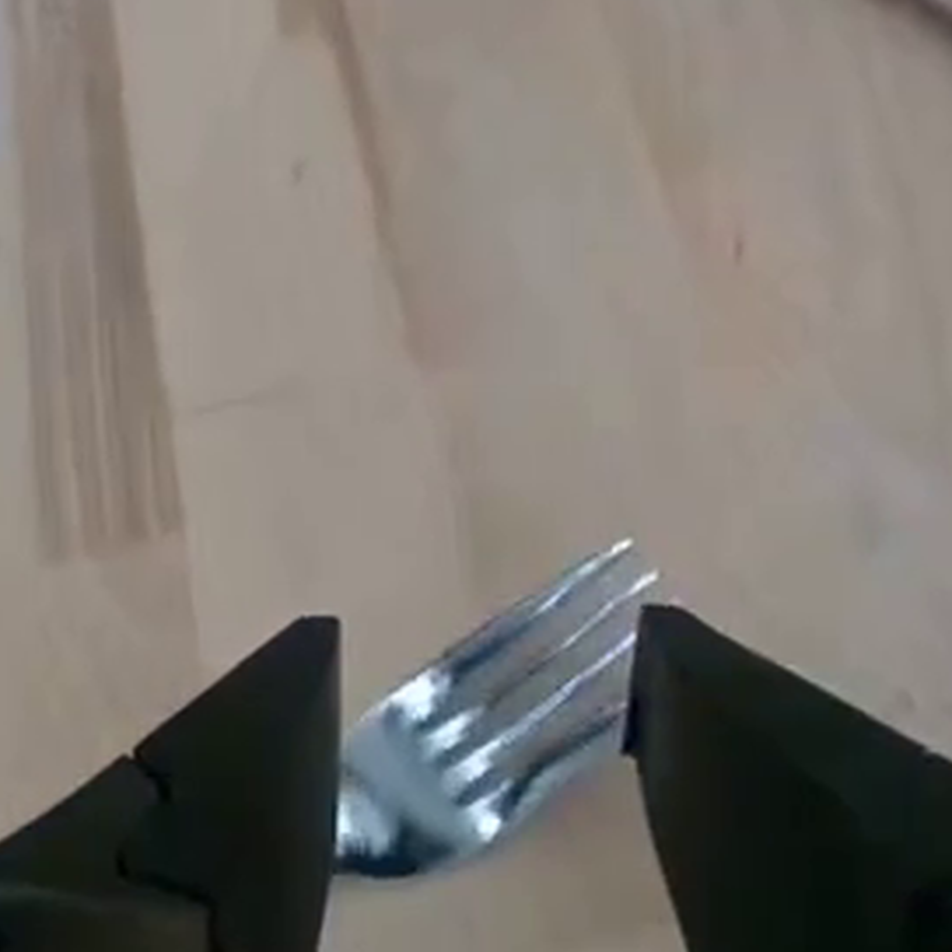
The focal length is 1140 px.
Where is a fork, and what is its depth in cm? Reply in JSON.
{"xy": [488, 733], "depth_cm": 17.4}
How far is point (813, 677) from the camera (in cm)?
16.9
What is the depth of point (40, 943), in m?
0.036
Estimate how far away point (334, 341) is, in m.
0.201
